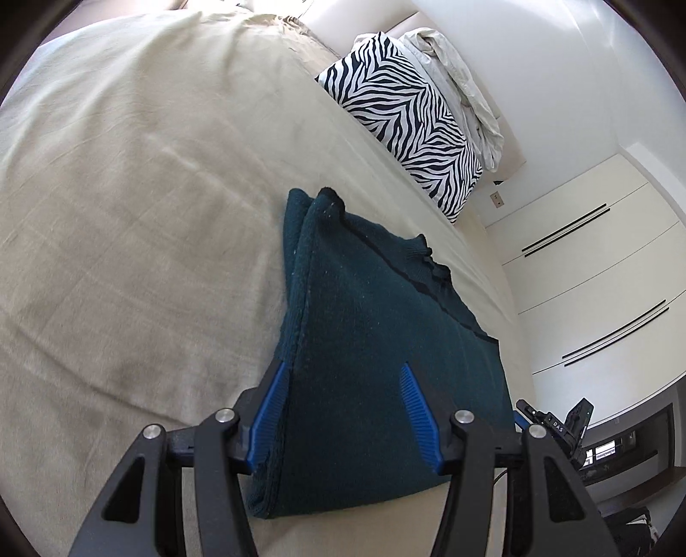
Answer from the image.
The wall socket at (496, 199) has a depth from the camera of 201.0 cm.
Depth-wise, of point (344, 410) and the beige bedsheet at (128, 214), the nearer is the beige bedsheet at (128, 214).
In this image, the depth of the folded teal knit sweater at (377, 355) is roughly 20.1 cm.
distance from point (268, 380) to the beige bedsheet at (128, 214) is roughly 11.9 cm
The folded teal knit sweater at (377, 355) and the wall socket at (496, 199) sit about 246.7 cm from each other.
The photo places point (268, 380) at a depth of 9.6 cm.
